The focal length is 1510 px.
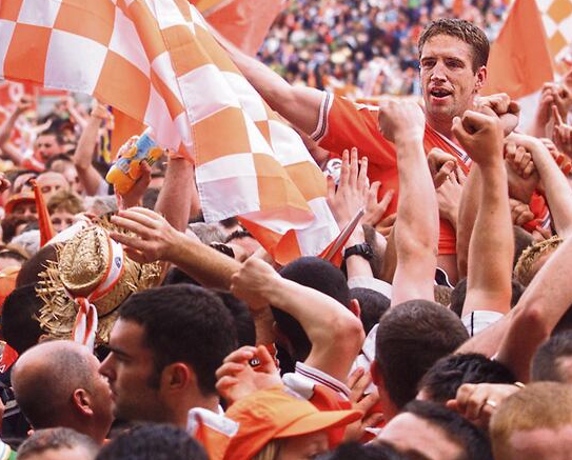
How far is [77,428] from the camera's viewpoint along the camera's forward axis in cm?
487

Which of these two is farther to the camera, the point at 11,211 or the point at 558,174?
the point at 11,211

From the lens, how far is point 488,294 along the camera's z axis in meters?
4.98

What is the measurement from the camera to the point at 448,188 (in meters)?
6.55

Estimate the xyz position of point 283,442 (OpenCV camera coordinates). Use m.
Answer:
(-0.01, 0.56, 3.96)

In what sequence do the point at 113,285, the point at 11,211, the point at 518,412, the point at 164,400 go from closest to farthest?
the point at 518,412
the point at 164,400
the point at 113,285
the point at 11,211

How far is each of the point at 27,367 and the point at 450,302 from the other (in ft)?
5.33

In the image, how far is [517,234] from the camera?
6447mm

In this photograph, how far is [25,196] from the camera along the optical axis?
9.55 m

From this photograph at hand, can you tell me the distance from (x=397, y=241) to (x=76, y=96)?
1102 inches

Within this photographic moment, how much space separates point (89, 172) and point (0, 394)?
4.74 metres

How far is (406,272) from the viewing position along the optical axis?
5.15 metres

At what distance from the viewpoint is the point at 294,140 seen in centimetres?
610

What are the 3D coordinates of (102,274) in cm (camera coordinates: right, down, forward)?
(-65, 16, 535)

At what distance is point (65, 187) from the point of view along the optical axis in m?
9.43

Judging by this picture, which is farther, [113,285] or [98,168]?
[98,168]

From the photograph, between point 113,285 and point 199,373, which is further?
point 113,285

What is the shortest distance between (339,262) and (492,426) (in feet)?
8.50

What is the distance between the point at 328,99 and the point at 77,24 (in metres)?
1.16

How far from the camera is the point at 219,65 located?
608 centimetres

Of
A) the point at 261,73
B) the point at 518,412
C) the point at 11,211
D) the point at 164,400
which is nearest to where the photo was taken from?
the point at 518,412

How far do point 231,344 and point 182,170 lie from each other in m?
2.10

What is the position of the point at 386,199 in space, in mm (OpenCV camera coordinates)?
(444, -136, 6707)
